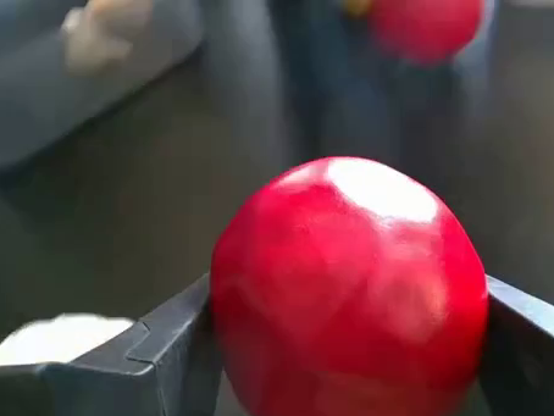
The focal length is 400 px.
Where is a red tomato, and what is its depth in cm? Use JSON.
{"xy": [350, 292], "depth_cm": 6.8}
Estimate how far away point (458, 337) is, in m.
0.072
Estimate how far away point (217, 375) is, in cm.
8.5
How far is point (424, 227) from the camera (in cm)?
7.6
